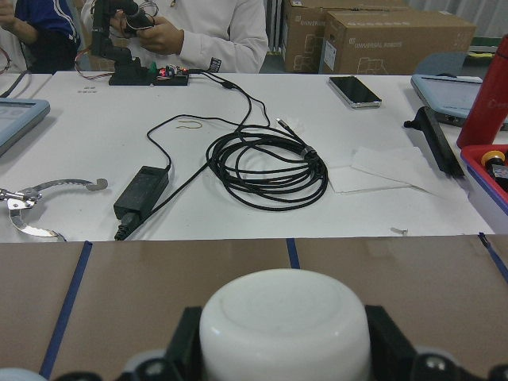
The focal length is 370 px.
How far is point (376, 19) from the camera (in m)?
2.361
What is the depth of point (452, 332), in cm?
36.2
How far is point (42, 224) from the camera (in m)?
0.554
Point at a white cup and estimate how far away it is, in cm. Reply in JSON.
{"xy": [279, 325], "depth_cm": 11.6}
